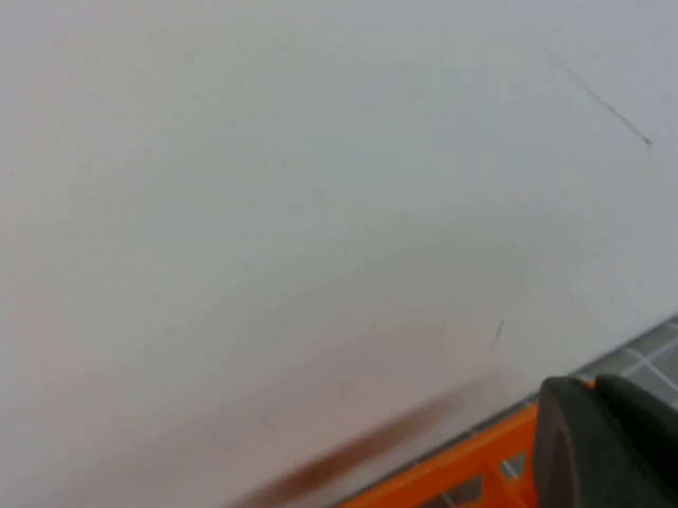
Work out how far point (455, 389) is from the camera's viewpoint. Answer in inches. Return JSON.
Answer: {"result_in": 17.6}
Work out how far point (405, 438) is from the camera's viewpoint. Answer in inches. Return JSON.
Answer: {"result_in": 17.8}
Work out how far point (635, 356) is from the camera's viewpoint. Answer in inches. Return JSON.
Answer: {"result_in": 21.1}
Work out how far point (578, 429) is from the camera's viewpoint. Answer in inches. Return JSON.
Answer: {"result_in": 3.5}
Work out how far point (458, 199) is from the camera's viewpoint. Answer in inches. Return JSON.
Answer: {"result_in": 13.5}
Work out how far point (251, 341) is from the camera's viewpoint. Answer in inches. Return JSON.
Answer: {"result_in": 13.2}
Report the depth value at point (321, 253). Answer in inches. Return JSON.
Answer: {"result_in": 12.6}
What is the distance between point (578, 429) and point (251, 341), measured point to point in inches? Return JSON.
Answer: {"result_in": 10.2}
